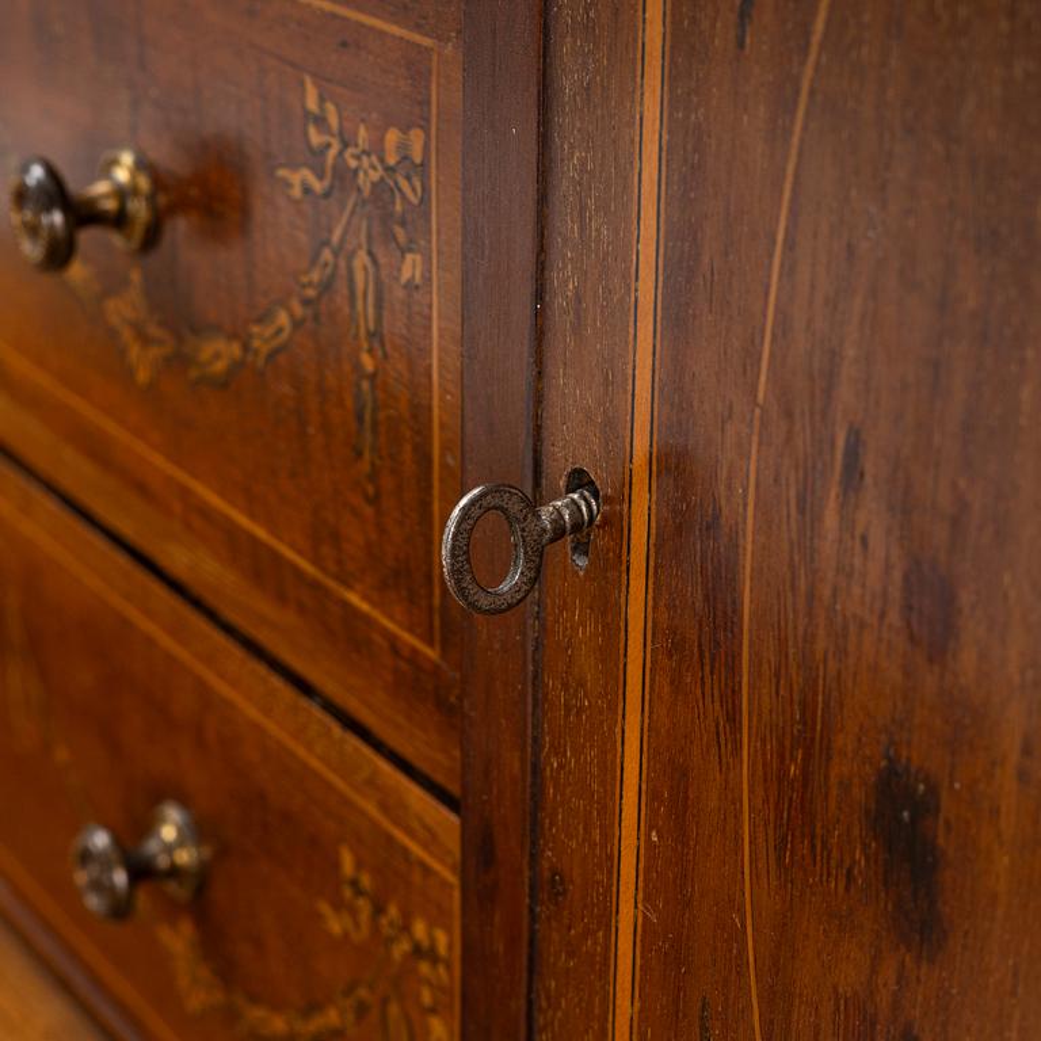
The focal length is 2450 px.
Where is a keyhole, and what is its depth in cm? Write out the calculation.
Location: (586, 537)
Endpoints: (580, 466), (582, 569)
Size in the image = √((582 − 580)² + (569 − 466)²) = 103 px
Real size ≈ 2.2 cm
Distance from the camera = focal length × real size ÷ size in the image = 2450 × 2.2 ÷ 103 = 52.3 cm
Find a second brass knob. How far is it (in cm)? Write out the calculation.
Location: (82, 209)
Endpoints: (11, 222), (155, 193)
Size in the image = √((155 − 11)² + (222 − 193)²) = 147 px
Real size ≈ 3.9 cm
Distance from the camera = focal length × real size ÷ size in the image = 2450 × 3.9 ÷ 147 = 65.0 cm
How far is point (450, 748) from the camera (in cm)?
60.8
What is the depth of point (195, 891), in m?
0.754
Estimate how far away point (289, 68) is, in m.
0.585
